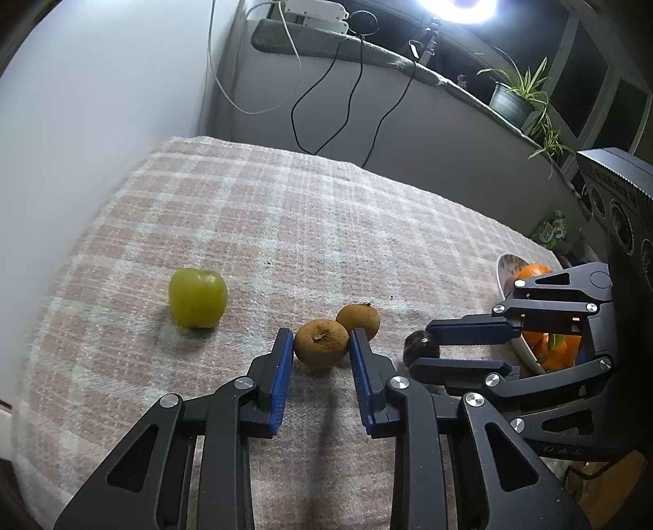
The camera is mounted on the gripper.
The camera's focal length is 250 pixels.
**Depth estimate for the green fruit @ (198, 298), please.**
The camera is 11 centimetres from the green fruit @ (198, 298).

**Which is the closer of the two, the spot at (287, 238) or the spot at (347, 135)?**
The spot at (287, 238) sits closer.

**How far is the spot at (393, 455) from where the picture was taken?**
Its depth is about 10 centimetres.

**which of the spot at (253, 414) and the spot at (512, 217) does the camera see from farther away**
Probably the spot at (512, 217).

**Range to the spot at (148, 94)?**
Around 19 centimetres.

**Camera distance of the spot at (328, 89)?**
About 42 centimetres.

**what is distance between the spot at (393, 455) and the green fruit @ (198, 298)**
That's roughly 13 centimetres.

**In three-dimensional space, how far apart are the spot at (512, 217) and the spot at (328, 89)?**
It's about 78 centimetres.

